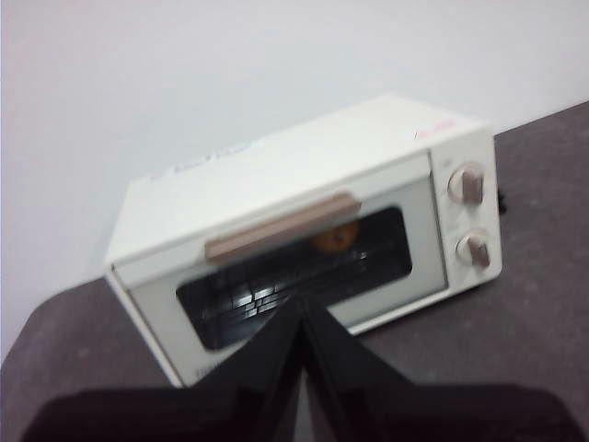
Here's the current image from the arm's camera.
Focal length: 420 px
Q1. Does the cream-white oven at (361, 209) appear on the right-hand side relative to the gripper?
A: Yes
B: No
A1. A

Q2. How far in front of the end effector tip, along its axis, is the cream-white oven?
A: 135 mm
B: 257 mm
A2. B

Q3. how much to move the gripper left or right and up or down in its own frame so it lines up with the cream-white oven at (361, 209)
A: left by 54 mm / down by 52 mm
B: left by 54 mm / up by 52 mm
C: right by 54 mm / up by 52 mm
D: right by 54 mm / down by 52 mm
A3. D

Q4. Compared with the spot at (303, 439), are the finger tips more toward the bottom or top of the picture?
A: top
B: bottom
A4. A

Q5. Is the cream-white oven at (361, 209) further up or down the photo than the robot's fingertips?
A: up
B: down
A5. A

